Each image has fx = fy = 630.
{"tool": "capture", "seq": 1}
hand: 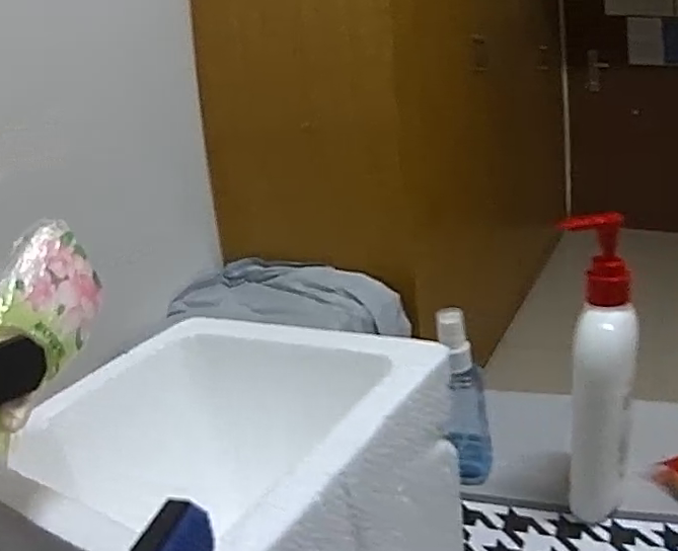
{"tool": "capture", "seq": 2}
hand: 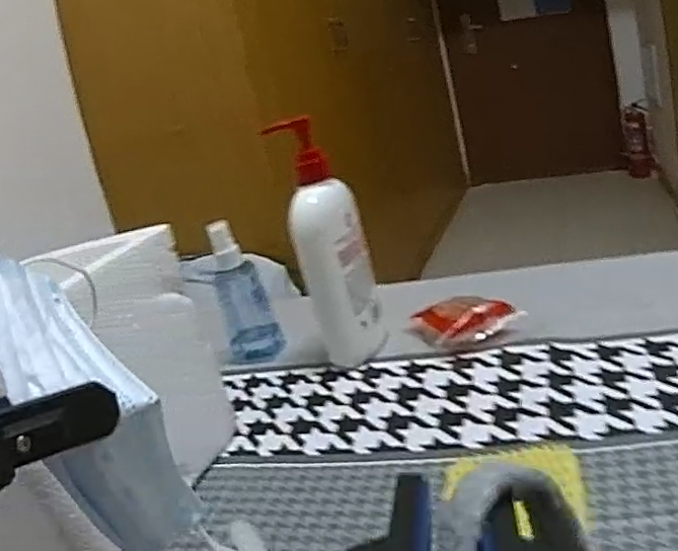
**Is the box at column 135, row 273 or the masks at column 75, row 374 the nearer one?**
the masks

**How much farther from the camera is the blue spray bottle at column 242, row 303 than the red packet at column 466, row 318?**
82 mm

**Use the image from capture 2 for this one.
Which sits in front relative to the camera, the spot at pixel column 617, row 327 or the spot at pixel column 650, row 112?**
the spot at pixel column 617, row 327

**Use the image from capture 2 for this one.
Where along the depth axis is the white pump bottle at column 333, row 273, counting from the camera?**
469 mm

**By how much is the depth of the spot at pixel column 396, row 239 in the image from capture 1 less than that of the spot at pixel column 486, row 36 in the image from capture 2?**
2071 mm

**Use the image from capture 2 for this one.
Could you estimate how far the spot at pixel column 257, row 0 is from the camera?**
1559 mm

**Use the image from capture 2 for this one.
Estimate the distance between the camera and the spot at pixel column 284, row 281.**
1616 mm

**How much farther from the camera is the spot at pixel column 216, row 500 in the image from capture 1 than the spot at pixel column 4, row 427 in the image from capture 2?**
201 mm

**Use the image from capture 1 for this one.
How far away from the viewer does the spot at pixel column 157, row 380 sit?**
332 mm

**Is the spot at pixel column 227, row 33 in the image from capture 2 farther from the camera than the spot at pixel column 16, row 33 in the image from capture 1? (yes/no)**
yes

